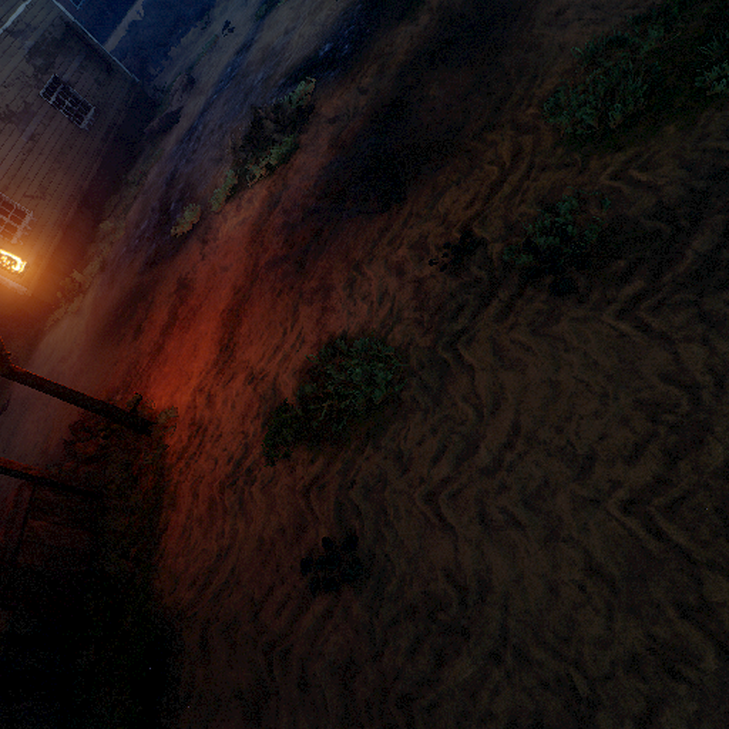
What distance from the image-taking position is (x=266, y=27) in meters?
14.6

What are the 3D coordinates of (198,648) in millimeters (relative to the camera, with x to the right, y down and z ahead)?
(-1632, 2794, 4276)

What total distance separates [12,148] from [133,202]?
4.18 m

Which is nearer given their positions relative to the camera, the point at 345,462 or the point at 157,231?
the point at 345,462

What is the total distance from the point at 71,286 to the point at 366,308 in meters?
12.0

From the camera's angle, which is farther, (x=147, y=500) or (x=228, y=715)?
(x=147, y=500)

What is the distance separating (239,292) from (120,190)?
13.1 metres

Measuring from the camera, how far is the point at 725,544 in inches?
94.9

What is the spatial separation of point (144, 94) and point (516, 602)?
80.8ft

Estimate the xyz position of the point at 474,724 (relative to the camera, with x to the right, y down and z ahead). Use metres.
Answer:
(0.67, 2.20, 2.67)

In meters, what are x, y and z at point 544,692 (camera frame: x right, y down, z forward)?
(1.04, 1.90, 2.54)

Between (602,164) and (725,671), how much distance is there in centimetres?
381

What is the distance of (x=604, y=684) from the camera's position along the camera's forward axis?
2409mm

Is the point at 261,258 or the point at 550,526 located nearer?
the point at 550,526

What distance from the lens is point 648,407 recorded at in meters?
2.98

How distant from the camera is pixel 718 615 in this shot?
2293 millimetres

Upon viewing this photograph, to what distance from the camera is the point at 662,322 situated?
124 inches

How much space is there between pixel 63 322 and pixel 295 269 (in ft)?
34.8

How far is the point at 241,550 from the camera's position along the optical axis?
4580 mm

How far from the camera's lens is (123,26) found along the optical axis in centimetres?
2514

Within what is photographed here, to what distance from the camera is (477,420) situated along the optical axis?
3.67 m

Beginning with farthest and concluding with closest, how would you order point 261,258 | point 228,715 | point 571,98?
1. point 261,258
2. point 571,98
3. point 228,715

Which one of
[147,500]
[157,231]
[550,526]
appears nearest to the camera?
[550,526]
